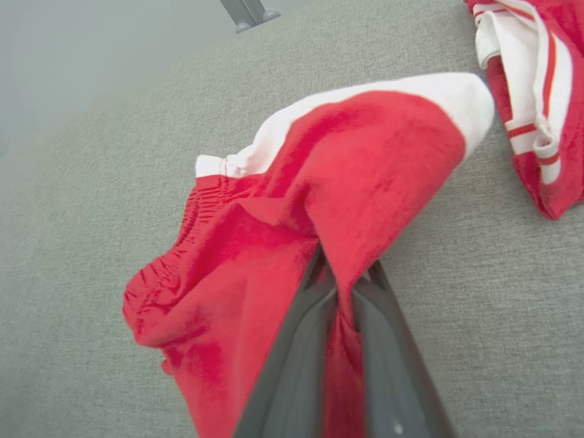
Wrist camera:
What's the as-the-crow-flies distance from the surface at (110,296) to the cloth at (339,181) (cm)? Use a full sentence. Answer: The vector from the surface at (110,296) to the cloth at (339,181) has a length of 23.0 centimetres.
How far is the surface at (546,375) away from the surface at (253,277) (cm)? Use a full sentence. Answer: A string stretched from the surface at (546,375) to the surface at (253,277) would measure 12.7 centimetres.
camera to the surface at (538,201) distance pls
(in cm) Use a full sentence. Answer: The picture puts the surface at (538,201) at a depth of 12.8 centimetres.
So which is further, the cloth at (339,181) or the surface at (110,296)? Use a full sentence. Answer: For the cloth at (339,181) versus the surface at (110,296), the deeper object is the surface at (110,296).
